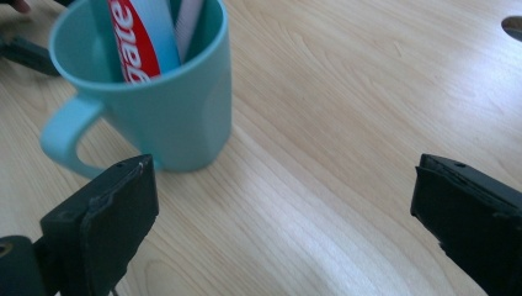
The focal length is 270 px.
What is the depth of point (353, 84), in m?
0.25
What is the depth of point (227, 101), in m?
0.18
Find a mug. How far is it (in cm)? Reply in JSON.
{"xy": [153, 93], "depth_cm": 12.4}
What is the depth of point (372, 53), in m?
0.27
